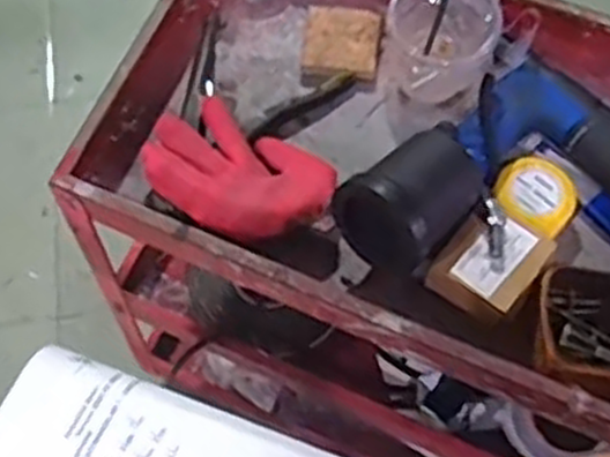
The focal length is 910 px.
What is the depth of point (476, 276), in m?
0.718
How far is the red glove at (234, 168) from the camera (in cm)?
79.3
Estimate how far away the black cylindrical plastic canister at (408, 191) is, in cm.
75.1
